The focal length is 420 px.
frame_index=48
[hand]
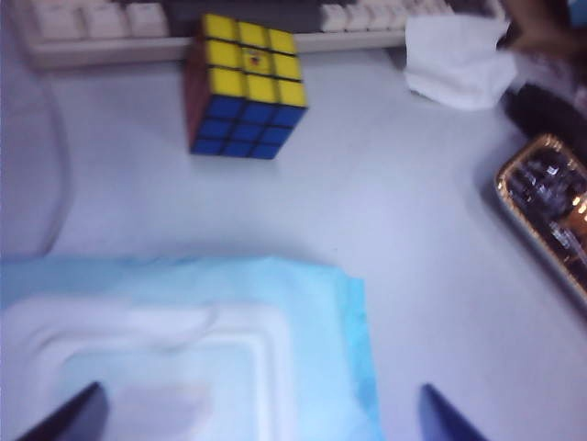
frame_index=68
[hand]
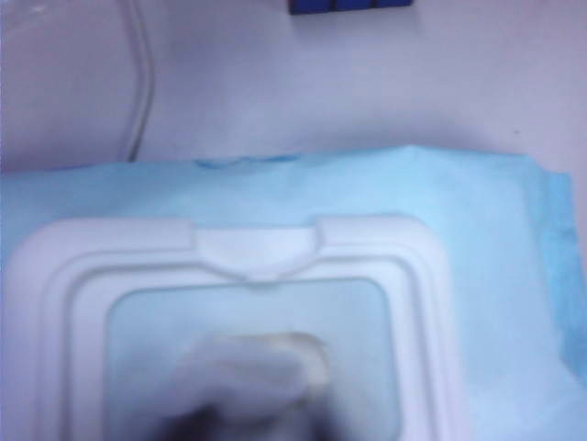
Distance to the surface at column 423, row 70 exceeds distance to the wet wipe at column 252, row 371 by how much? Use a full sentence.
Seen from the camera, the surface at column 423, row 70 lies further off than the wet wipe at column 252, row 371 by about 82 millimetres.

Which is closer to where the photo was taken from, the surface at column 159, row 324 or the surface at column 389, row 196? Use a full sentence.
Checking the surface at column 159, row 324 against the surface at column 389, row 196, the one with less depth is the surface at column 159, row 324.

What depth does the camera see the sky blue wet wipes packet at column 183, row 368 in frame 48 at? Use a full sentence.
The camera's distance to the sky blue wet wipes packet at column 183, row 368 in frame 48 comes out to 162 millimetres.

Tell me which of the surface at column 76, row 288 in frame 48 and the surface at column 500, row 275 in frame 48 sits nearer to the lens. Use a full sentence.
Checking the surface at column 76, row 288 in frame 48 against the surface at column 500, row 275 in frame 48, the one with less depth is the surface at column 76, row 288 in frame 48.

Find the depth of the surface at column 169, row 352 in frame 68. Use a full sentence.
The surface at column 169, row 352 in frame 68 is at a depth of 100 millimetres.

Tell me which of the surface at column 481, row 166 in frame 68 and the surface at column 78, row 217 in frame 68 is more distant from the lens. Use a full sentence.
Given the surface at column 481, row 166 in frame 68 and the surface at column 78, row 217 in frame 68, the farther one from the lens is the surface at column 481, row 166 in frame 68.

